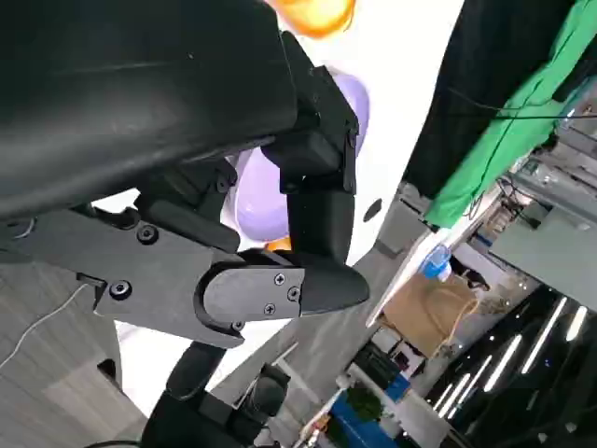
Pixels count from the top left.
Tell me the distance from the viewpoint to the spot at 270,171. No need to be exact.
386mm
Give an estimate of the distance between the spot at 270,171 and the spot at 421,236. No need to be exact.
747mm
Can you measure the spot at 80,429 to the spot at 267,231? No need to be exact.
2049mm
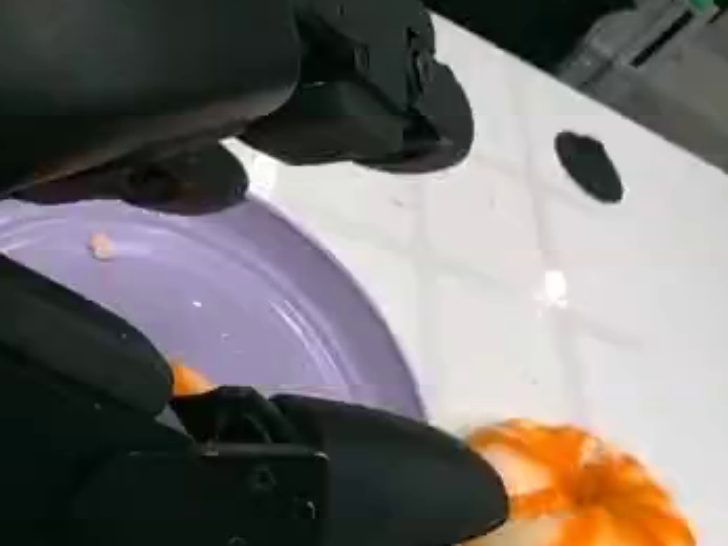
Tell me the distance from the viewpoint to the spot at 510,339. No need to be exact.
403mm
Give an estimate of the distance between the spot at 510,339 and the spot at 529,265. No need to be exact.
59mm
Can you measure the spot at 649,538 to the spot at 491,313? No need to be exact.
134mm
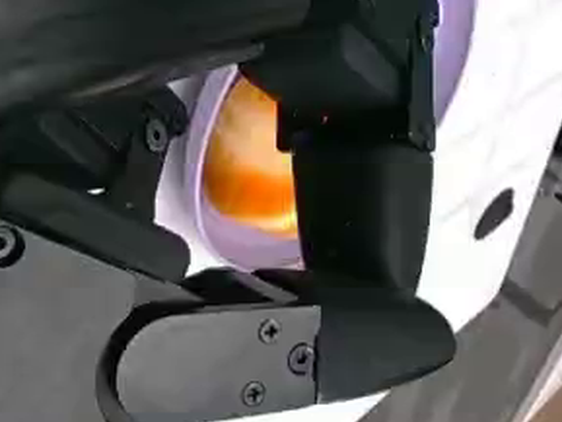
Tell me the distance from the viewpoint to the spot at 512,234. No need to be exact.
791mm
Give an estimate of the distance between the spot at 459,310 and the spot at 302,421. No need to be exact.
240mm
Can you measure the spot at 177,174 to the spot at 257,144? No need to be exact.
45mm
